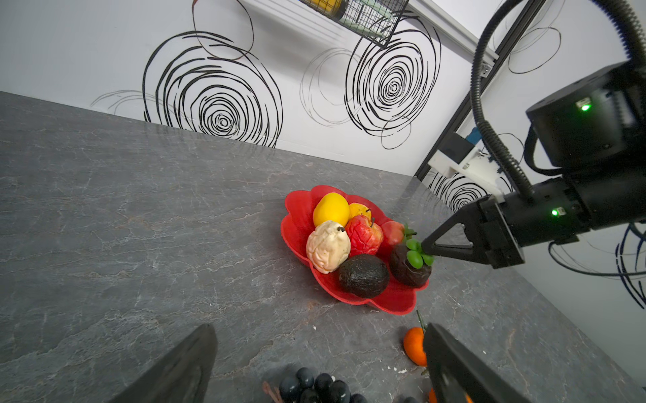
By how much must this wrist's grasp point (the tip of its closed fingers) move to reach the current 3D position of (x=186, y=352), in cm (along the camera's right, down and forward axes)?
(-4.4, -0.5, -2.0)

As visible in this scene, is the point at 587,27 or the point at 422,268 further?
the point at 587,27

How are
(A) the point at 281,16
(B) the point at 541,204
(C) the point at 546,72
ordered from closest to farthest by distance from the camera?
(B) the point at 541,204 → (A) the point at 281,16 → (C) the point at 546,72

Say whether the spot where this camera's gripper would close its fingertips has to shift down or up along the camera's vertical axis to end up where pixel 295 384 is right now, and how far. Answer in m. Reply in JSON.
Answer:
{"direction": "down", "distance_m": 0.098}

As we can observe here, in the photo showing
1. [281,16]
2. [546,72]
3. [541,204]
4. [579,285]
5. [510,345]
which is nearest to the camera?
[541,204]

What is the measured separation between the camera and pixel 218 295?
0.265 metres

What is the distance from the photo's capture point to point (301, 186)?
525mm

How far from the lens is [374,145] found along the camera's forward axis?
79.4 cm

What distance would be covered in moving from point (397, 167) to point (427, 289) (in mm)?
568

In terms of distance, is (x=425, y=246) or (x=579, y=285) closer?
(x=425, y=246)

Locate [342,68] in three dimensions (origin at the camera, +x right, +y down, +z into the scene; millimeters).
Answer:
(59, -348, 613)

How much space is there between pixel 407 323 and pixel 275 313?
20.1 cm

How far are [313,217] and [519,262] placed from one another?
0.283 meters

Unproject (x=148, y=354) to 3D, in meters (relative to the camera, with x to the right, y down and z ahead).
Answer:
(-0.155, 0.126, 0.203)

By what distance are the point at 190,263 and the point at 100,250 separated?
0.093m

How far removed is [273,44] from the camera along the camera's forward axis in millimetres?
530

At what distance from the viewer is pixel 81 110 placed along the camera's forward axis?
1.413ft

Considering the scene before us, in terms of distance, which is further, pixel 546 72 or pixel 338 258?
pixel 546 72

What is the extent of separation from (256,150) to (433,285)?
487 mm

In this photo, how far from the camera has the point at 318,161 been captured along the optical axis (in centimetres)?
66.5

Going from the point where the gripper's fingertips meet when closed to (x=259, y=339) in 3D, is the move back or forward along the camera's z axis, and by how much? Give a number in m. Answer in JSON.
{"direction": "forward", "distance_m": 0.152}

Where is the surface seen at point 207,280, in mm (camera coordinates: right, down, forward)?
(-138, 86, 274)

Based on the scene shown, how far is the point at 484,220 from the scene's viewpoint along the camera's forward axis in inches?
9.87

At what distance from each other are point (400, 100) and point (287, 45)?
388mm

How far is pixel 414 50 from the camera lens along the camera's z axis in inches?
25.51

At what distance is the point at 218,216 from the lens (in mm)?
359

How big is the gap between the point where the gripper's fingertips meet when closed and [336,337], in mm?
214
